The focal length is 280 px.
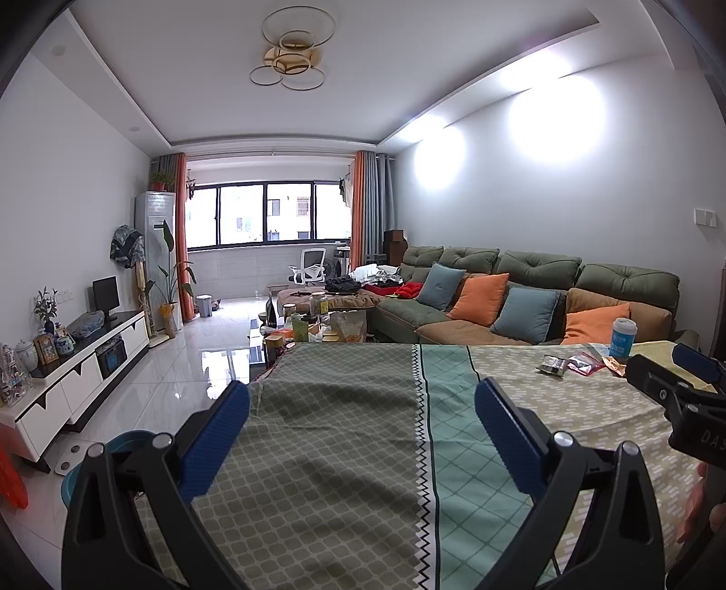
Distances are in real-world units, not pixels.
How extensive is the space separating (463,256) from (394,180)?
2.152 m

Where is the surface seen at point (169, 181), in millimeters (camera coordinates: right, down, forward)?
(-2478, -1539, 2690)

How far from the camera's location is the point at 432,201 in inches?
123.97

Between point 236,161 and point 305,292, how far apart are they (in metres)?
2.598

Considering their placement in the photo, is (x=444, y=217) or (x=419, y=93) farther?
(x=444, y=217)

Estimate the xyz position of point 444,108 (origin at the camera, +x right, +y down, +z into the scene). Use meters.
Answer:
(0.824, -1.971, 2.264)

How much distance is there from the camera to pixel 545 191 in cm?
169.7

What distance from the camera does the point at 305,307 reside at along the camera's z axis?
6.709ft

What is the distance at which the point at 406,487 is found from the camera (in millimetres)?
191

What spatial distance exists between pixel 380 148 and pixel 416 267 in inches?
76.12

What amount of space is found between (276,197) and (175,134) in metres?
2.502

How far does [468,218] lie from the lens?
259.5cm

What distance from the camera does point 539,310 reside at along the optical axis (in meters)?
1.425

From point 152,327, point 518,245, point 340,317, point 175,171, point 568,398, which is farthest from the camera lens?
point 175,171

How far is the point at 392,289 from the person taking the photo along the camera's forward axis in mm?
2845

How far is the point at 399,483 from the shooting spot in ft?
0.637

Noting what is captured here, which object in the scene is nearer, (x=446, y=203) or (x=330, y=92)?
(x=330, y=92)
